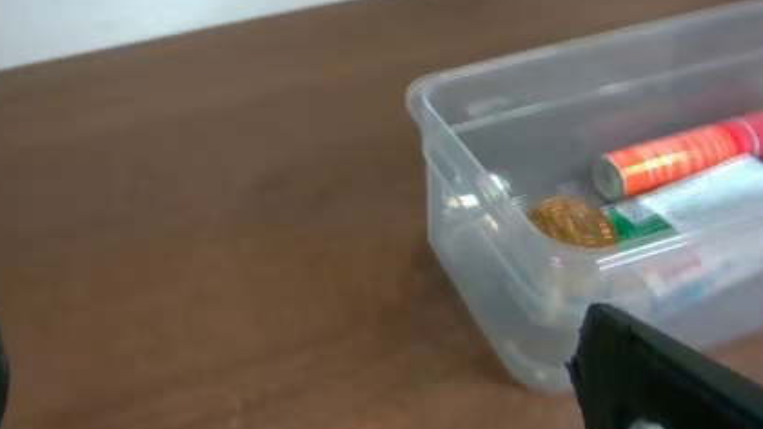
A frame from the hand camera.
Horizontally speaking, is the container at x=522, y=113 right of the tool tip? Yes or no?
Yes.
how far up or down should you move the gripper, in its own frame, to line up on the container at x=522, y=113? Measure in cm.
It's 6.5 centimetres down in the gripper's frame.
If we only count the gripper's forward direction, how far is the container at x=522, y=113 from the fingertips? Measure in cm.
Estimated 23.3 centimetres.
